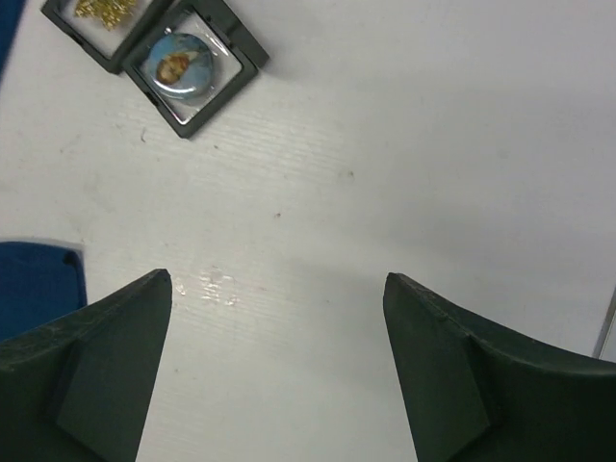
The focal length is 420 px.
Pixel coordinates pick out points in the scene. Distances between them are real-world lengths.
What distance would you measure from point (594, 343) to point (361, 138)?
199 millimetres

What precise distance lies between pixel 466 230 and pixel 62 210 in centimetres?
28.7

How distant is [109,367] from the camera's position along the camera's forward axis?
0.095 meters

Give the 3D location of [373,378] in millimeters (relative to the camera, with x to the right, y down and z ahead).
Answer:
(45, 102, 290)

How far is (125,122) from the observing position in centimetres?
29.0

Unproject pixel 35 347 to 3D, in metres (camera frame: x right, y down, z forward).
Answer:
(-0.052, 0.022, 0.076)

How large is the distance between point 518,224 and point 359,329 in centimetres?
12.3

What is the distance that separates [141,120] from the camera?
0.289 meters

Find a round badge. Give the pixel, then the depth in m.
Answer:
[181, 61], 0.269 m

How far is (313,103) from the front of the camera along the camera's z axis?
0.277 meters

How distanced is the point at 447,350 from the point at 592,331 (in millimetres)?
236

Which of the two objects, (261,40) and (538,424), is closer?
(538,424)

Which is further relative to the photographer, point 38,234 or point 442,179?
point 38,234

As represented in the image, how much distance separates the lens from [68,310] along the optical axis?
30.4 cm

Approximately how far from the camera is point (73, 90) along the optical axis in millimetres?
292

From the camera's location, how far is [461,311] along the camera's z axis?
0.352 ft

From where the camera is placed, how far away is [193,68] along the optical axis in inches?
10.61

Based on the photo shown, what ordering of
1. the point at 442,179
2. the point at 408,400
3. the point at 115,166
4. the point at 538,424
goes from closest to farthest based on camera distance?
1. the point at 538,424
2. the point at 408,400
3. the point at 442,179
4. the point at 115,166
